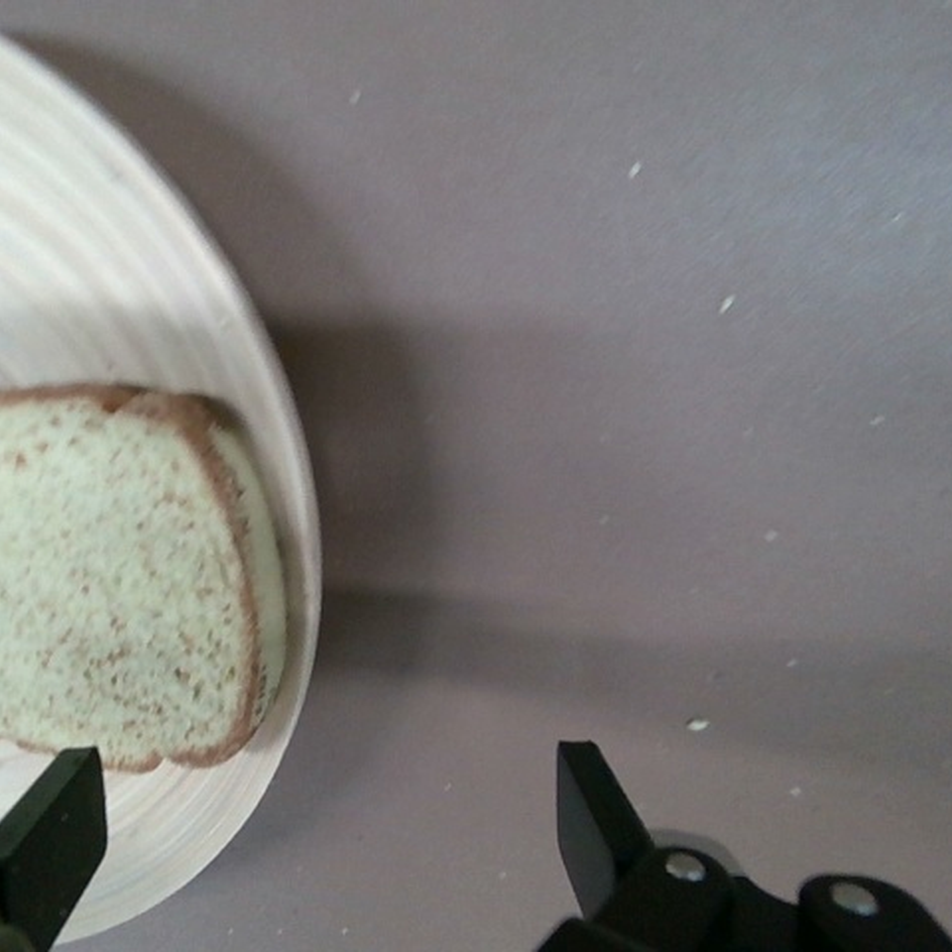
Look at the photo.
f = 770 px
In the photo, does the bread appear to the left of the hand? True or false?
True.

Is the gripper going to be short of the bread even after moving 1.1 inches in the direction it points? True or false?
True.

